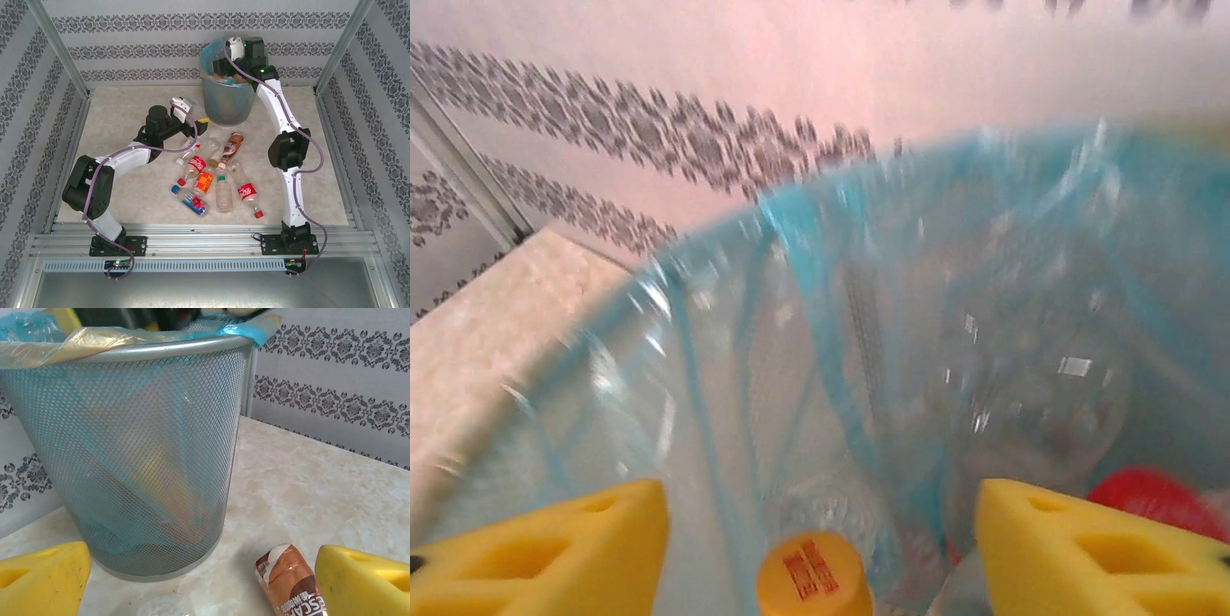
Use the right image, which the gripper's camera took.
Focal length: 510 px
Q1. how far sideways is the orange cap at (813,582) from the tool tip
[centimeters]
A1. left by 0.2 centimeters

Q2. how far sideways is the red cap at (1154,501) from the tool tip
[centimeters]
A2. right by 8.1 centimeters

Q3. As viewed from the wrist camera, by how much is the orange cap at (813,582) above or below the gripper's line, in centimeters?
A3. down by 5.0 centimeters

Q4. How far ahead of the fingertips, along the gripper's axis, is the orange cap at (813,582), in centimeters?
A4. 2.0 centimeters

